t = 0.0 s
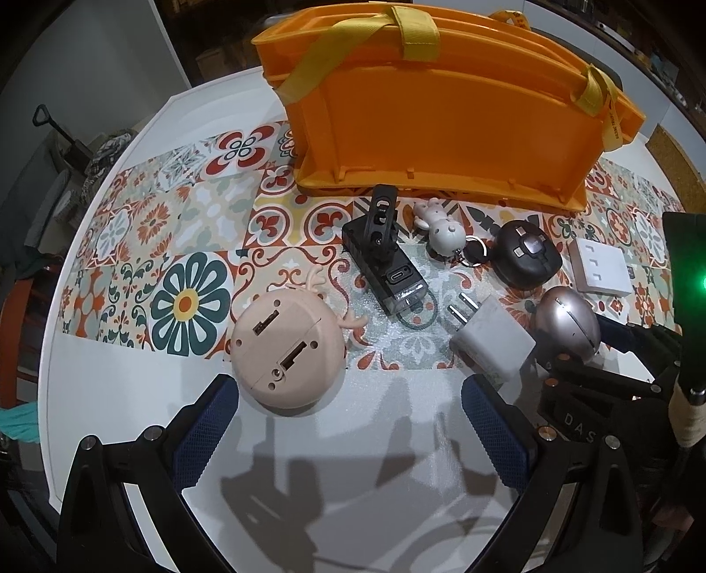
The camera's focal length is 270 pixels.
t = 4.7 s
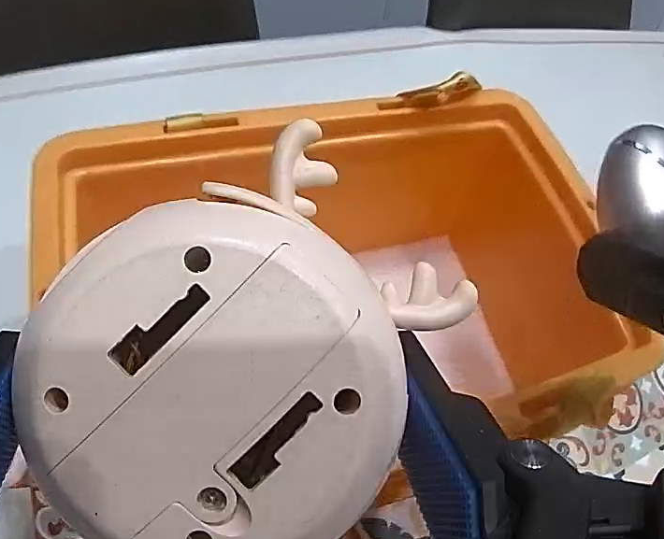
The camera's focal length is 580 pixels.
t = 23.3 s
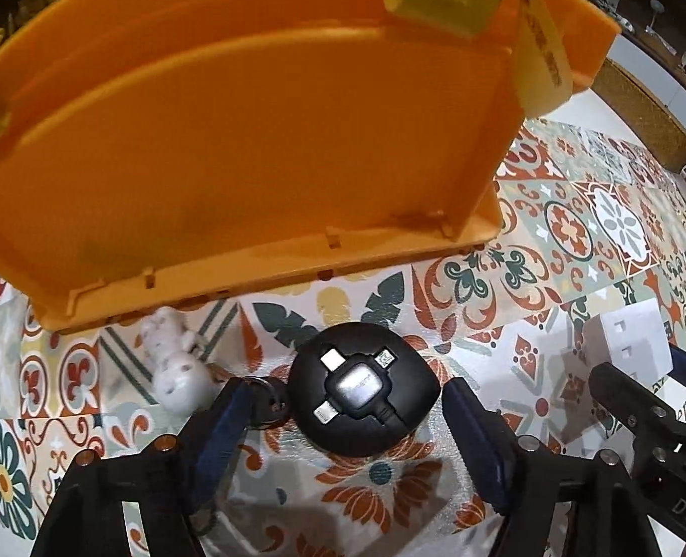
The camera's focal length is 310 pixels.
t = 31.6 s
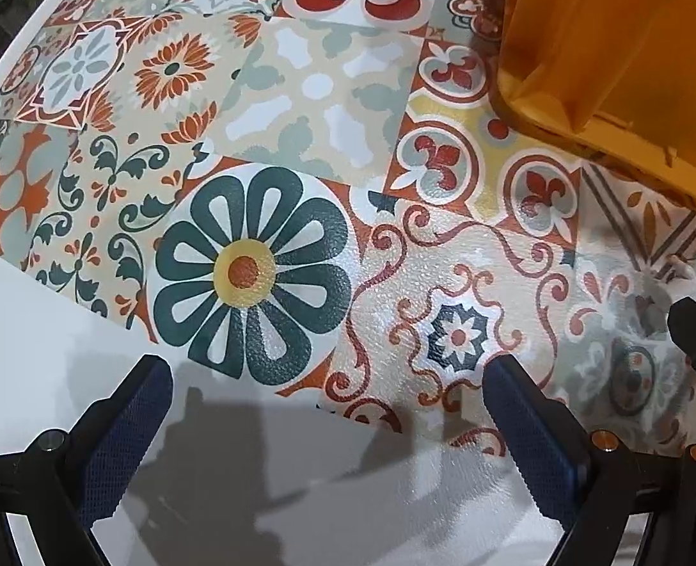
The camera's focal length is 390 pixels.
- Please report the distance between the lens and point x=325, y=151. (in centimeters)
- 17.1 cm
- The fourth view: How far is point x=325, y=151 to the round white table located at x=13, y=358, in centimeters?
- 20.9 cm
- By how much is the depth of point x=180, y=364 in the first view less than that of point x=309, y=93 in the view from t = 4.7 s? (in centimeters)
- 34.7 cm
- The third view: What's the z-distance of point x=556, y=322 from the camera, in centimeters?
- 14.9 cm
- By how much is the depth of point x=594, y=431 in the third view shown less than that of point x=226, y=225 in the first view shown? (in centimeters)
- 10.7 cm
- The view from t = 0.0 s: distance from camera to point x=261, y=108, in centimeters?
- 30.6 cm
